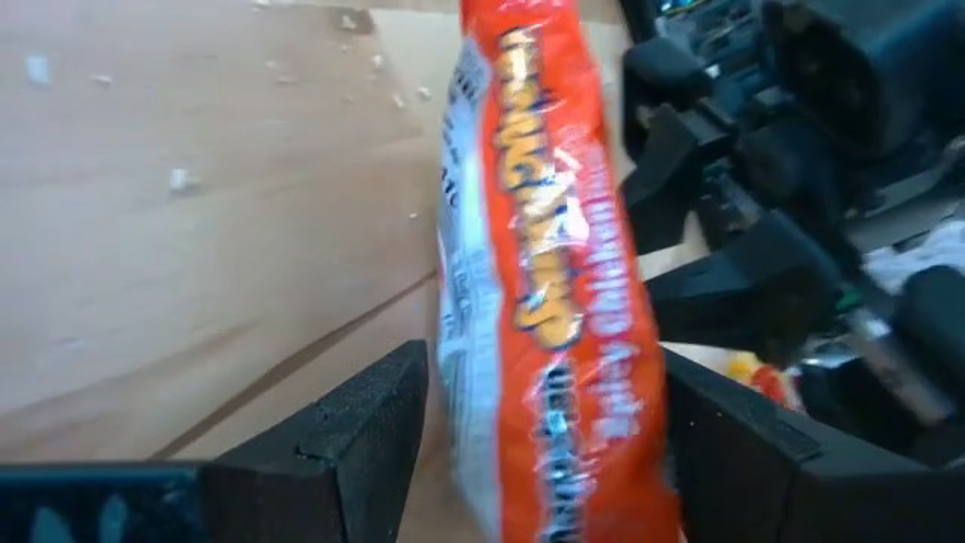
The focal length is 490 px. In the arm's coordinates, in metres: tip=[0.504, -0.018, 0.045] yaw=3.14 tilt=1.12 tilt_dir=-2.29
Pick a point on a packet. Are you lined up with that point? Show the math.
Packet: pixel (551, 287)
Going straight down, the gripper lands at: (394, 384)
Gap right in the image ≈ -0.023 m, ignoring height (the point only appears right of the landing spot because of the viewpoint)
Gap up in the image ≈ 0.007 m
Image right, in the arm's axes = (cos(yaw), sin(yaw)) = (cos(3.14), sin(3.14)) = (-1.000, 0.002)
Image up, in the arm's axes = (-sin(yaw), cos(yaw)) = (-0.002, -1.000)
Move = gap right × image right + gap up × image up = -0.023 × (-1.000, 0.002) + 0.007 × (-0.002, -1.000) = (0.023, -0.007) m
New position = tip + move = (0.504, -0.018) + (0.023, -0.007) = (0.527, -0.025) m
Distance to move = √(0.023² + (-0.007)²) = 0.024 m
Lined up (within 0.02 m)? 0.024 ≥ 0.02, so no
